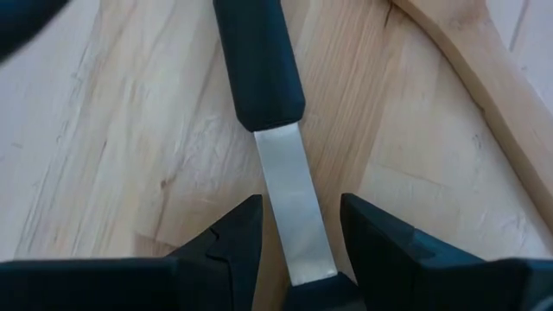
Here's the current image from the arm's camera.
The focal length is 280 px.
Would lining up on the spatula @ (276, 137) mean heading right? No
